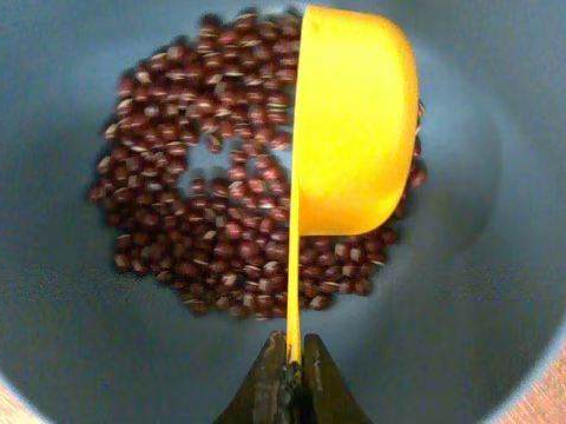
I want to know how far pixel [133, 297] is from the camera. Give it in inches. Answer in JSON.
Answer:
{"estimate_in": 7.4}
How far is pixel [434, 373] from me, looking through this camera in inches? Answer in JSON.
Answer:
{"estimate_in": 5.2}
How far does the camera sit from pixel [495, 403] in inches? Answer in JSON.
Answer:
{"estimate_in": 4.4}
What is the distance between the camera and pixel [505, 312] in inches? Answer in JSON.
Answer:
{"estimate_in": 5.1}
